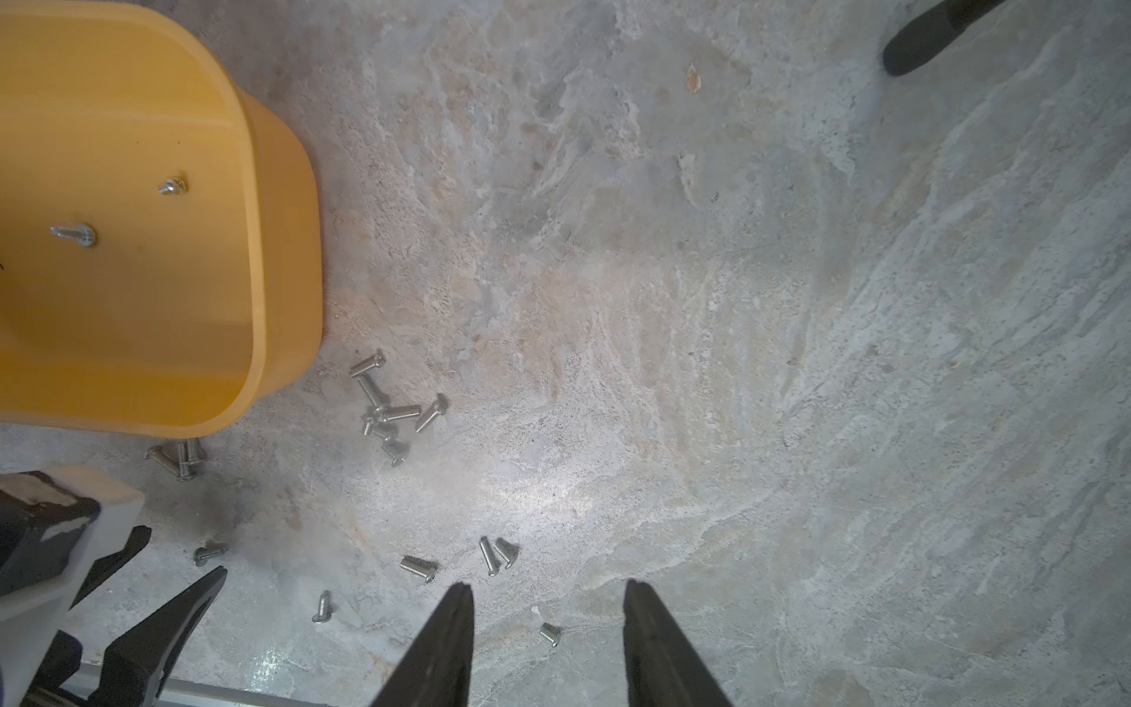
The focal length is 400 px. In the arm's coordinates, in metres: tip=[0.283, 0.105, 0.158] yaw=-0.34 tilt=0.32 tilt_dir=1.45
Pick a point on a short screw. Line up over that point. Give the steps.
Short screw: pixel (437, 408)
Going straight down, the gripper lands at: (568, 423)
Gap right in the picture ≈ -0.078 m
Gap up in the picture ≈ 0.008 m
Picture right, in the arm's axes = (cos(yaw), sin(yaw)) = (cos(-0.34), sin(-0.34)) = (0.943, -0.333)
Picture up, in the arm's axes = (-sin(yaw), cos(yaw)) = (0.333, 0.943)
Move = gap right × picture right + gap up × picture up = -0.078 × (0.943, -0.333) + 0.008 × (0.333, 0.943) = (-0.071, 0.034) m
Target = tip + move = (0.283, 0.105) + (-0.071, 0.034) = (0.212, 0.139) m
Length of the move = √((-0.071)² + 0.034²) = 0.079 m
Lined up to begin with (within 0.02 m)? 0.079 ≥ 0.02, so no
